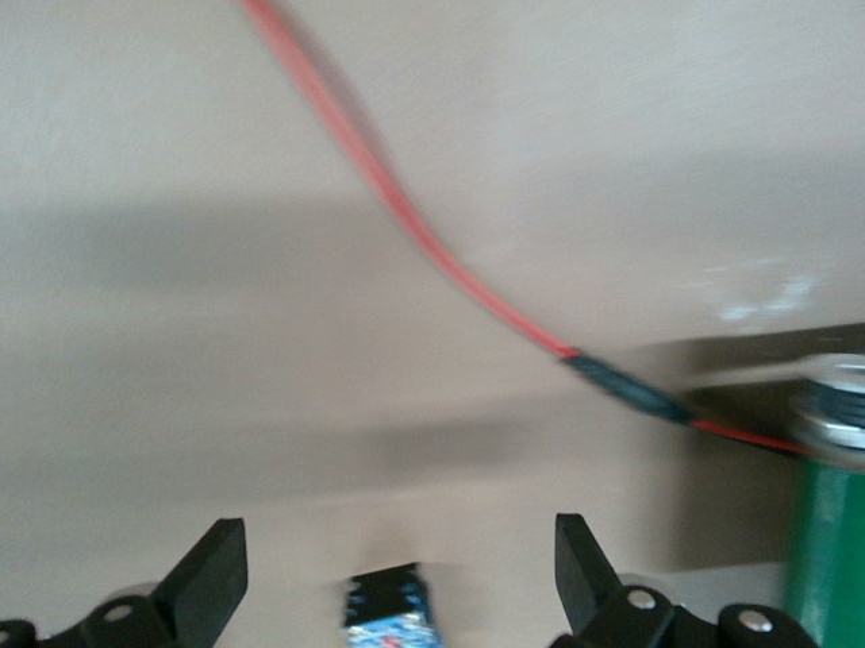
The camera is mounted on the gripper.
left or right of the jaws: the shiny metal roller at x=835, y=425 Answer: right
